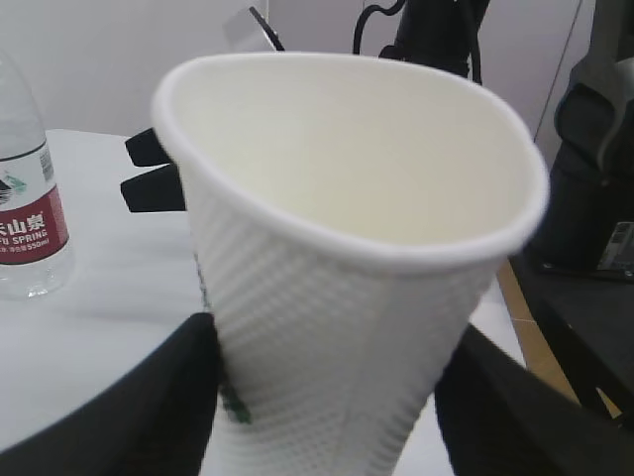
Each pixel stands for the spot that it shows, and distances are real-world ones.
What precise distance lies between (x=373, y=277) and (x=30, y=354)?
0.375 meters

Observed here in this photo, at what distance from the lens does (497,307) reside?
452mm

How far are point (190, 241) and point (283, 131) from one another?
1.286 ft

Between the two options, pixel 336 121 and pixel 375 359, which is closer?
pixel 375 359

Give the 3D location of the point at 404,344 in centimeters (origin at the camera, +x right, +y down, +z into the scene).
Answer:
(1.4, 2.0, 8.0)

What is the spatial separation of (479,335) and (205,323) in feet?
0.197

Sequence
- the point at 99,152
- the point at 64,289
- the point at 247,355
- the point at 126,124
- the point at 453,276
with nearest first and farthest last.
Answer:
the point at 453,276 < the point at 247,355 < the point at 64,289 < the point at 99,152 < the point at 126,124

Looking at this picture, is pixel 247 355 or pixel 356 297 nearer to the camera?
pixel 356 297

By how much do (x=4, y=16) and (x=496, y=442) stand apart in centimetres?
75.7

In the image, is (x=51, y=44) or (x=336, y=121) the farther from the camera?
(x=51, y=44)

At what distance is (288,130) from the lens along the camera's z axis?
0.410ft

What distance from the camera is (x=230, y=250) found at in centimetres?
8.1

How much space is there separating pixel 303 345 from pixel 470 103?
0.063 metres

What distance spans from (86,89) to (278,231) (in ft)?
2.581

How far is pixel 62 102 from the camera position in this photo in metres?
0.724

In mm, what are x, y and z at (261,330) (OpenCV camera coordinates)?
(-10, 19, 87)

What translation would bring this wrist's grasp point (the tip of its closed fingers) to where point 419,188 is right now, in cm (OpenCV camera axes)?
(2.4, -4.0, 0.5)

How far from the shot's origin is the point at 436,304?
0.074 metres

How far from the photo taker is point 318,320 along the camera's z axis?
77mm

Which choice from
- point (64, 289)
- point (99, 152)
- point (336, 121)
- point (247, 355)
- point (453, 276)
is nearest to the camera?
point (453, 276)

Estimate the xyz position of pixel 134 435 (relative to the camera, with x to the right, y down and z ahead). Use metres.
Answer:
(-0.026, 0.031, 0.071)

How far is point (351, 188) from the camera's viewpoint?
135mm

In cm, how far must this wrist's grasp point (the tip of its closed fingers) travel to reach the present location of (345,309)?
5.0

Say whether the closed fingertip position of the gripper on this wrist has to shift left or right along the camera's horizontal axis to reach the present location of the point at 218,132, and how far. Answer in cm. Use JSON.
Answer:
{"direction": "left", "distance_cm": 2.5}

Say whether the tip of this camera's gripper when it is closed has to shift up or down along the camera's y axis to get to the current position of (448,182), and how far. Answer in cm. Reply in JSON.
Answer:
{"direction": "up", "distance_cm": 4.1}

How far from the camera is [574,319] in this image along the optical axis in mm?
412

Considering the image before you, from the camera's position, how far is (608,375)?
38.5cm
